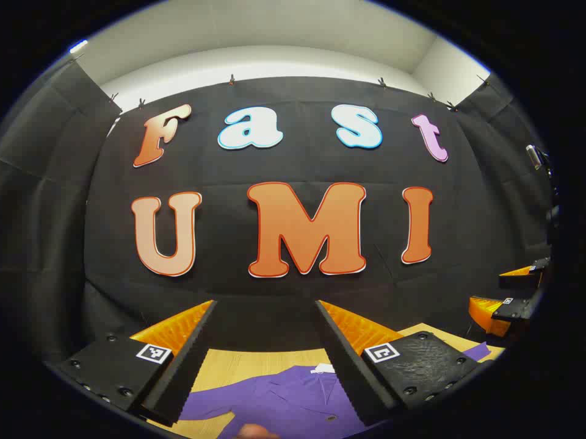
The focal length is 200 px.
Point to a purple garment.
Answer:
[296,399]

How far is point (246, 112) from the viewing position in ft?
2.210

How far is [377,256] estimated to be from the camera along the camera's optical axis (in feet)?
1.990

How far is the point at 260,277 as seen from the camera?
0.586m

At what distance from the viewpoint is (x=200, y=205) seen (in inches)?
23.76

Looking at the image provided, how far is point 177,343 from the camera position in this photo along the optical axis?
0.238 feet

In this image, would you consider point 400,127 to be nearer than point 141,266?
No

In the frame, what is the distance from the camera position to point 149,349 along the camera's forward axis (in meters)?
0.054

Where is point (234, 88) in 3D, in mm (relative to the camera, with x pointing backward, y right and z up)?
(-685, -244, 702)

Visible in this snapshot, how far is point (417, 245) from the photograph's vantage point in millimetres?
621

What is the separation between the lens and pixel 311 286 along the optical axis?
1.996 ft

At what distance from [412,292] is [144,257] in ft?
3.404

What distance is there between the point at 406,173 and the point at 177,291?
100.5 centimetres

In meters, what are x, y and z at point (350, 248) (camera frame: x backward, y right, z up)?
(-0.593, 0.184, -0.102)

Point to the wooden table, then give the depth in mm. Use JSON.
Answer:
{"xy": [247, 363], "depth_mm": 538}

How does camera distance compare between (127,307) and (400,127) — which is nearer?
(127,307)

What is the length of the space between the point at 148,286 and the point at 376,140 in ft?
3.627

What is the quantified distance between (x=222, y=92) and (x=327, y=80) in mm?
517
